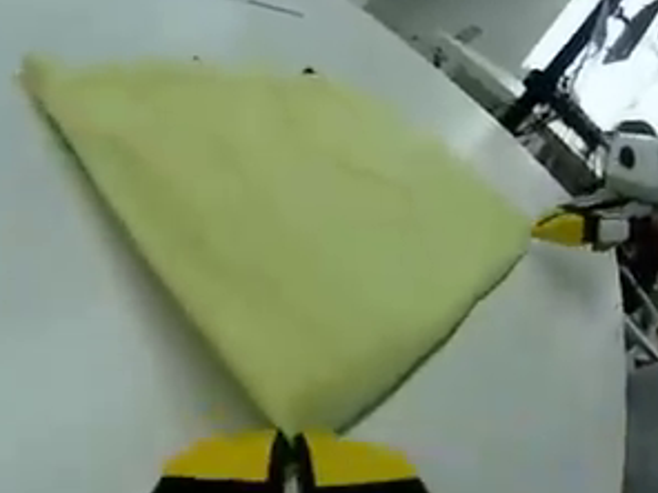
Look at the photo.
Operator: Work out how far the yellow garment seen at <287, 212> is from the camera's viewpoint. Use centimetres. Digits only.
Robot: 21.0
Operator: Which is nearer in depth, pixel <1, 407> or pixel <247, 107>?
Robot: pixel <1, 407>
Operator: Tell me the distance between the camera and pixel <474, 29>. Use centimetres. Digits only.
Robot: 312.2
Operator: Okay, how far behind pixel <136, 314> does pixel <243, 76> sit? Use centimetres. Digits only.
Robot: 15.9
Operator: Which of pixel <154, 274> and pixel <521, 165> is the camera farther from?
Robot: pixel <521, 165>
Operator: how far between the yellow garment seen at <287, 212> and pixel <1, 407>
Use centimetres. Digits only.
Robot: 14.6
